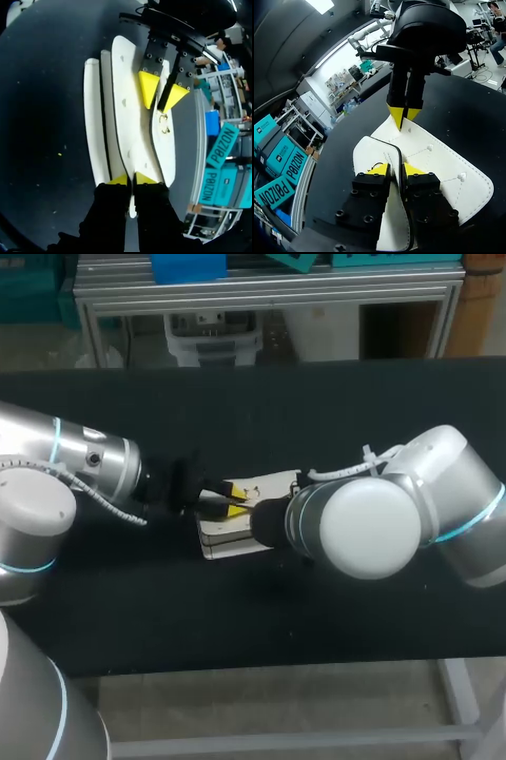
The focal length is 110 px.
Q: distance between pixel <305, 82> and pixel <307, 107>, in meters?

approx. 1.56 metres

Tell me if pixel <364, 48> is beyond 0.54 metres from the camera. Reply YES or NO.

YES

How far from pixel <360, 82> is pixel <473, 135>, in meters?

approx. 4.76 metres

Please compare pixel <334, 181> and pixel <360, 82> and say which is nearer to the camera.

pixel <334, 181>

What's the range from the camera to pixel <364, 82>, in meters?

approx. 1.74 metres

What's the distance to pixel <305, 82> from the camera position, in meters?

approx. 3.99 metres

